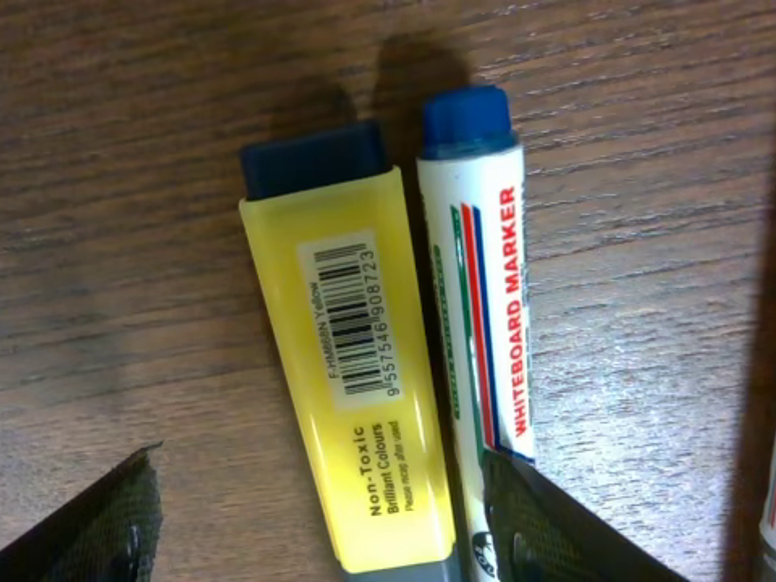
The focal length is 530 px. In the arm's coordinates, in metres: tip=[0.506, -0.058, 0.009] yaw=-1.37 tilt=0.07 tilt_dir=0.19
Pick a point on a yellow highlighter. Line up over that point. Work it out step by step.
Yellow highlighter: pixel (340, 372)
Going straight down, the gripper lands at: (325, 476)
Gap right in the picture ≈ 0.002 m
Gap up in the picture ≈ 0.022 m
Picture right, in the arm's axes = (cos(yaw), sin(yaw)) = (cos(-1.37), sin(-1.37)) = (0.199, -0.980)
Picture up, in the arm's axes = (-sin(yaw), cos(yaw)) = (0.980, 0.199)
Move = gap right · picture right + gap up · picture up = 0.002 · (0.199, -0.980) + 0.022 · (0.980, 0.199) = (0.022, 0.002) m
Target = tip + move = (0.506, -0.058) + (0.022, 0.002) = (0.528, -0.056) m
Length of the move = √(0.022² + 0.002²) = 0.022 m
Lined up already (within 0.02 m)? 0.022 ≥ 0.02, so no
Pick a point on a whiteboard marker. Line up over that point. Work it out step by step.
Whiteboard marker: pixel (485, 324)
Going straight down, the gripper lands at: (325, 476)
Gap right in the picture ≈ 0.027 m
Gap up in the picture ≈ 0.031 m
Picture right, in the arm's axes = (cos(yaw), sin(yaw)) = (cos(-1.37), sin(-1.37)) = (0.199, -0.980)
Picture up, in the arm's axes = (-sin(yaw), cos(yaw)) = (0.980, 0.199)
Move = gap right · picture right + gap up · picture up = 0.027 · (0.199, -0.980) + 0.031 · (0.980, 0.199) = (0.036, -0.020) m
Target = tip + move = (0.506, -0.058) + (0.036, -0.020) = (0.542, -0.078) m
Length of the move = √(0.036² + (-0.020)²) = 0.041 m
Lined up already (within 0.02 m)? 0.041 ≥ 0.02, so no
